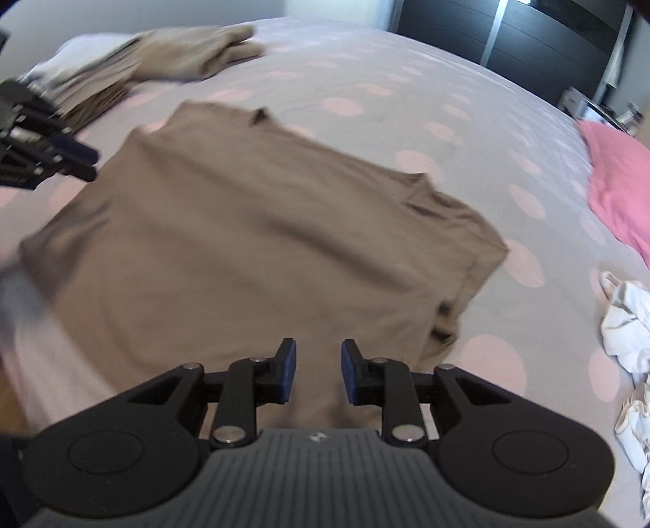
I want to know how far the bed cover seen at 406,81 is from the camera. A rough figure will do.

24 inches

Is the separation between the tan T-shirt seen at 264,243 and the camera under 20 inches? Yes or no?

yes

whats closer to the camera the surface at 253,194 or the surface at 279,294

the surface at 279,294

What's the camera's distance to the surface at 277,53? A rough figure will do.

25 inches

Can you estimate how far the tan T-shirt seen at 264,243 is from the bed cover seen at 406,81? A rough figure will do.

24 inches

Is the surface at 156,65 less than 11 inches away from where the picture was taken? Yes or no?

no

whats closer to the camera the surface at 342,44 or the surface at 471,186

the surface at 471,186

